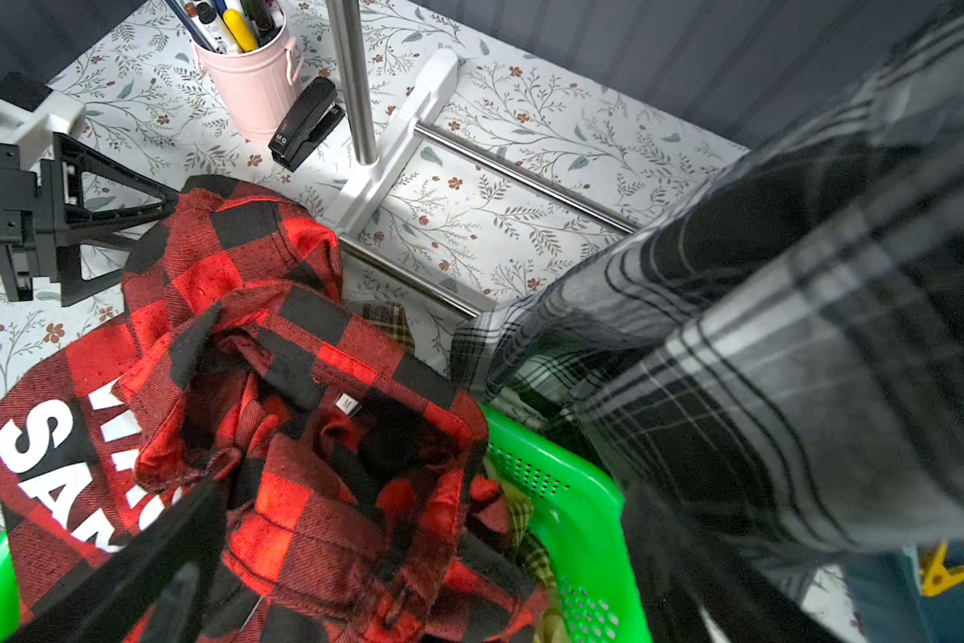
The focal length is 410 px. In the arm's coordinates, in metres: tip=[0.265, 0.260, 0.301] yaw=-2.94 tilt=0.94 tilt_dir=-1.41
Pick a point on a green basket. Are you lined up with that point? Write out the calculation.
Green basket: at (578, 498)
Going straight down, the gripper lands at: (421, 503)
Offset right in the picture ≈ 0.112 m
Offset up in the picture ≈ 0.003 m
Picture right, in the arm's axes = (cos(yaw), sin(yaw)) = (cos(-2.94), sin(-2.94)) = (-0.980, -0.200)
Picture up, in the arm's axes = (-sin(yaw), cos(yaw)) = (0.200, -0.980)
Move = offset right * picture right + offset up * picture up = 0.112 * (-0.980, -0.200) + 0.003 * (0.200, -0.980) = (-0.109, -0.025) m
Goal = tip + move = (0.265, 0.260) + (-0.109, -0.025) = (0.156, 0.235) m
Distance to move = sqrt((-0.109)^2 + (-0.025)^2) = 0.112 m
Lined up (within 0.02 m)? 0.112 >= 0.02, so no
